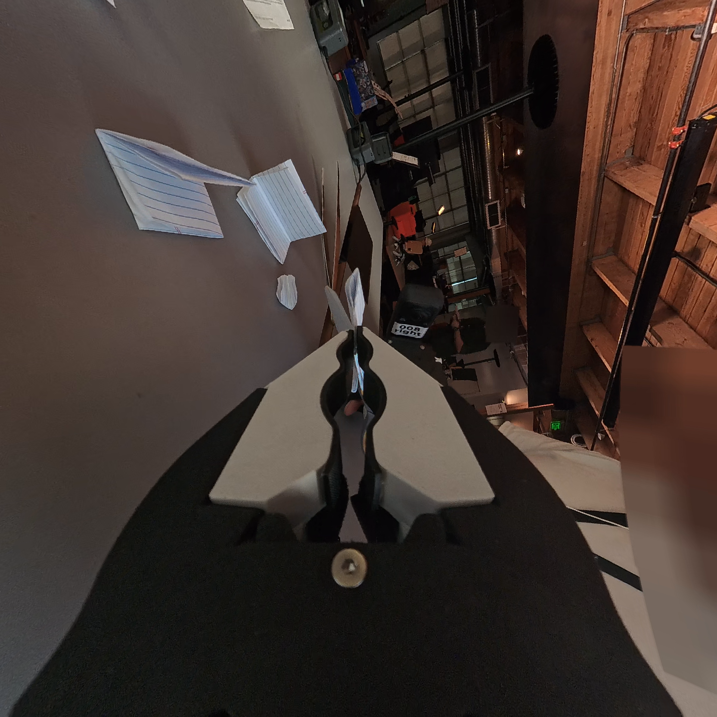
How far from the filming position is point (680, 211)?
2471mm

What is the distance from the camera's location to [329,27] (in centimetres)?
61.2

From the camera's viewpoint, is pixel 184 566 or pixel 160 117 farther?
pixel 160 117

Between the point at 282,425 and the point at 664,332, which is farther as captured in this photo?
the point at 664,332

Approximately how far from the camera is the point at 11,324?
0.336ft

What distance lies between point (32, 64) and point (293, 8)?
24.43 inches

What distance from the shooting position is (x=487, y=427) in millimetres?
82

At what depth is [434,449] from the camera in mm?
75

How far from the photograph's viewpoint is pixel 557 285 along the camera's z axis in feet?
15.40

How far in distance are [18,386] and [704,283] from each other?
4458mm

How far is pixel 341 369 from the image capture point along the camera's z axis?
0.344 feet

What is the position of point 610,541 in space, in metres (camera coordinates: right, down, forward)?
(0.273, 0.198, 0.325)

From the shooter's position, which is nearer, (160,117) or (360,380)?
(360,380)

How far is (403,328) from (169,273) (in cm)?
24.6

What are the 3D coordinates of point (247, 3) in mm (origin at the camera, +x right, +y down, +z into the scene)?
(-125, -398, 337)

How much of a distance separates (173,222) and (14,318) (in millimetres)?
94

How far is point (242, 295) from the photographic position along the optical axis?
0.22 meters

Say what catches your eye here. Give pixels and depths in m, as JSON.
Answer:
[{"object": "grey table", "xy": [97, 349], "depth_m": 0.125}, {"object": "small paper scrap", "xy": [287, 291], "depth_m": 0.276}, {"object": "printed sheet", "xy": [271, 13], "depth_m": 0.410}, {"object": "larger folded lined sheet", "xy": [167, 190], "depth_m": 0.175}]
